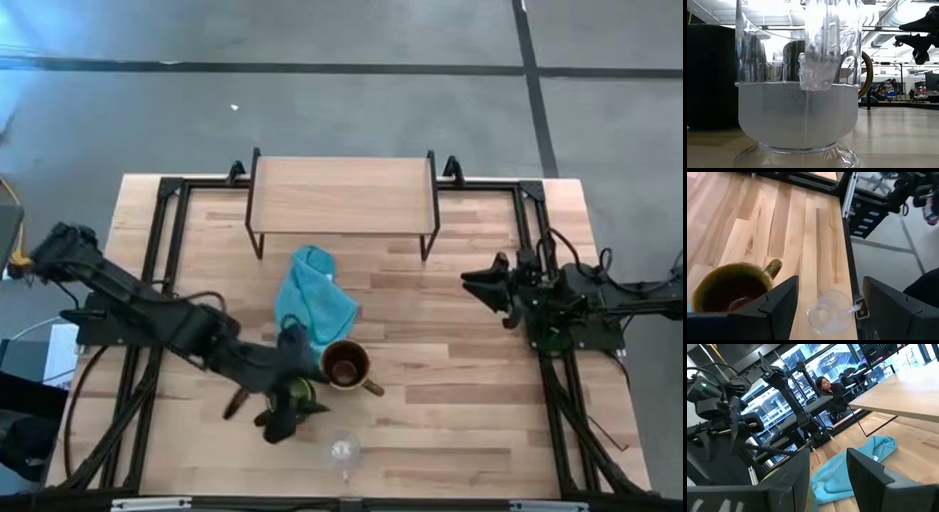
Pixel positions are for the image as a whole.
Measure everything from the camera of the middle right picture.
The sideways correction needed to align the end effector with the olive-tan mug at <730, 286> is 161 mm to the left.
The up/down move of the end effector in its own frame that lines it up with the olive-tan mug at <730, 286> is 78 mm down.
